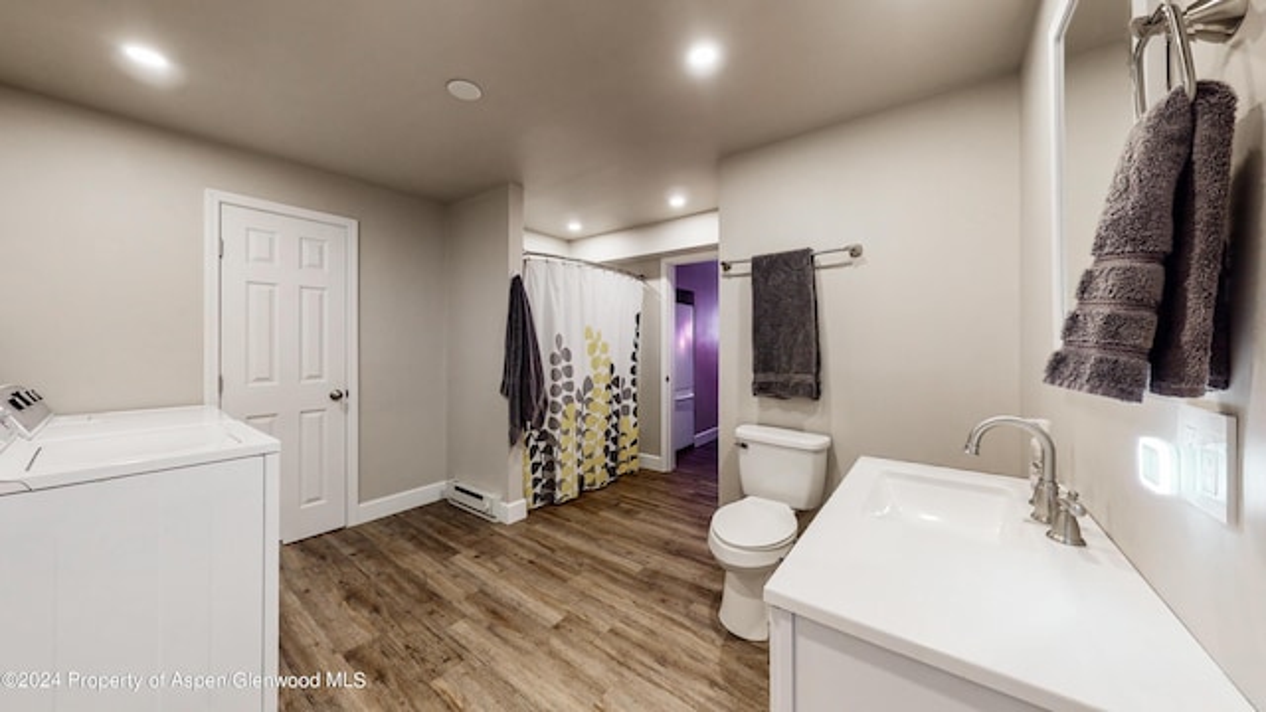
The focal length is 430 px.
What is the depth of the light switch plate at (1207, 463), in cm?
55.9
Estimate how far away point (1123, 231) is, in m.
0.530
